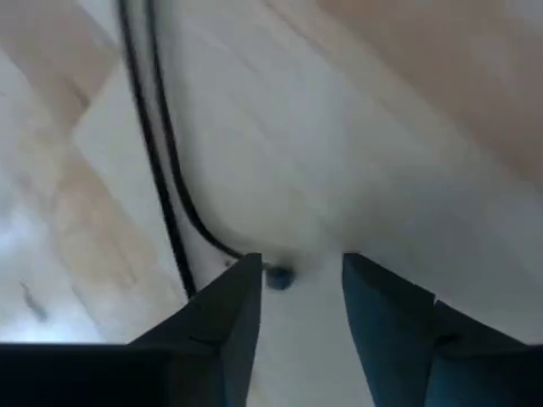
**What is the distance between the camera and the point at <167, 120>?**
Estimated at 5.5 inches.

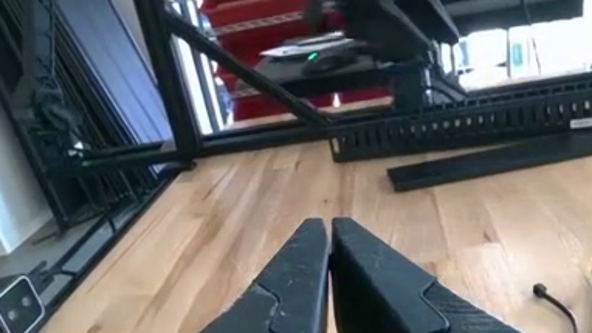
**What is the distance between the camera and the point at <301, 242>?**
Estimated at 3.5 inches.

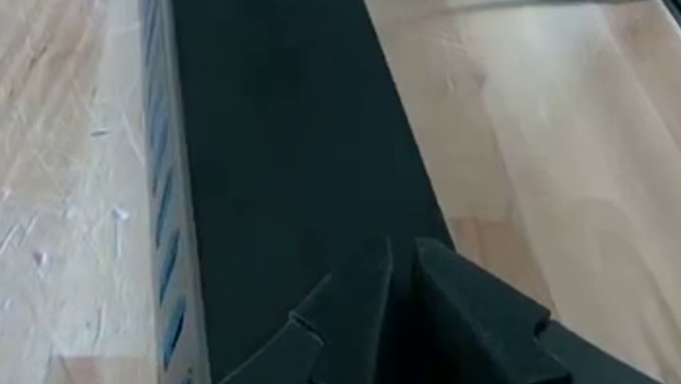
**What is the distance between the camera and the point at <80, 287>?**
Estimated at 7.0 inches.

